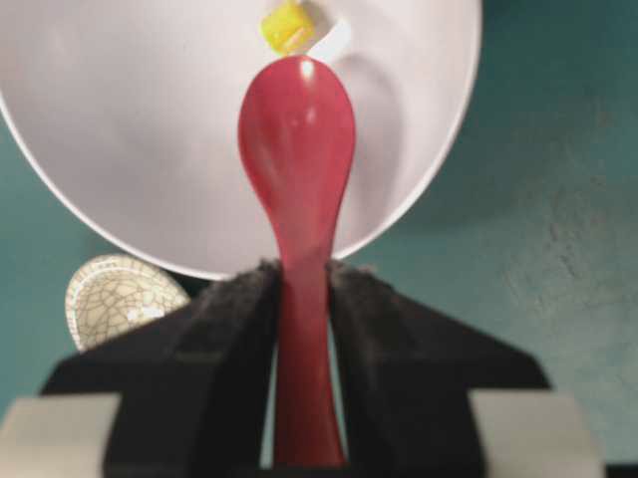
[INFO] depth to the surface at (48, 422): 0.072 meters
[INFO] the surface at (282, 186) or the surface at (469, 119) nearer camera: the surface at (282, 186)
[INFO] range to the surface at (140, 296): 0.296 meters
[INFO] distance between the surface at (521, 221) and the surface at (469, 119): 0.046 meters
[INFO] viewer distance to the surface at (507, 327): 0.275 meters
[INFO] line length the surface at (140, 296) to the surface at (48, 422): 0.230 meters
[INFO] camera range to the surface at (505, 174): 0.250 meters
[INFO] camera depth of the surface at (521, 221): 0.256 meters
